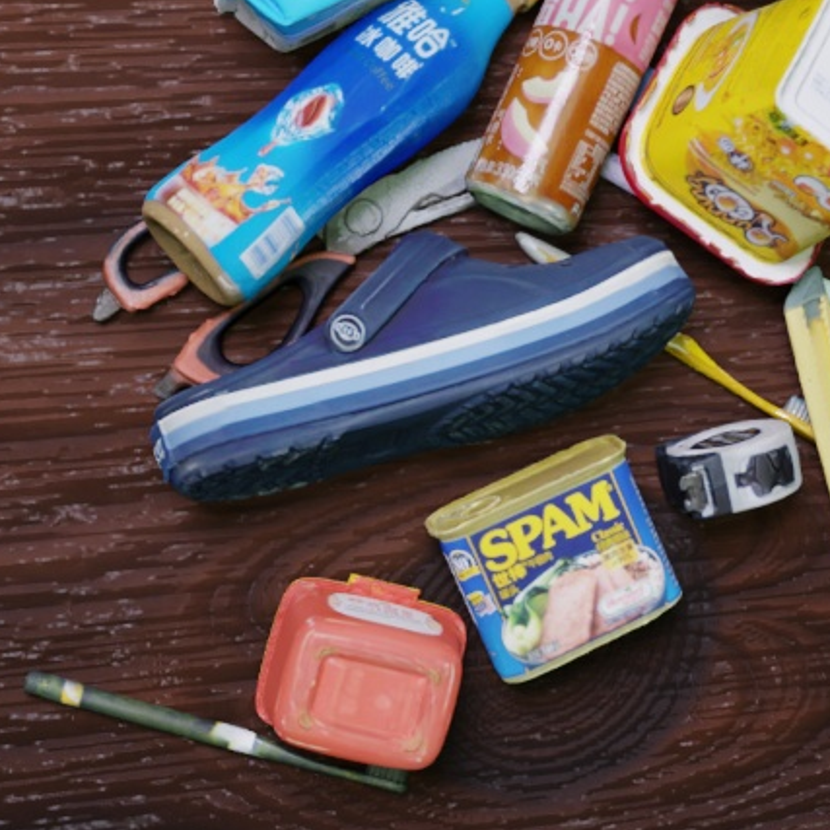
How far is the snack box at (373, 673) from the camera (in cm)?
82.7
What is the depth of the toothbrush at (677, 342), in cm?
89.0
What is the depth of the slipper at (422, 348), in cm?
82.4
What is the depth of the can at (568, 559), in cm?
85.9
